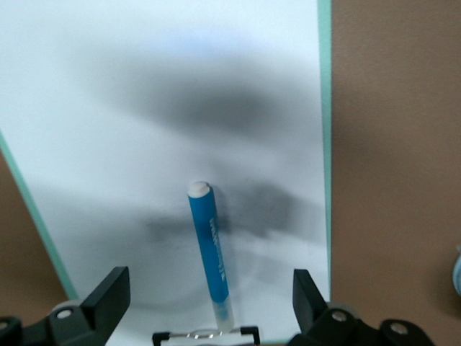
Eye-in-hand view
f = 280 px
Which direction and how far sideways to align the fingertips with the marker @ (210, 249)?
0.4 cm to the left

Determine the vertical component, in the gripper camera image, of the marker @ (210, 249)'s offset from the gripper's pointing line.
0.2 cm up

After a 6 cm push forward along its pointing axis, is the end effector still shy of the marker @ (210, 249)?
no

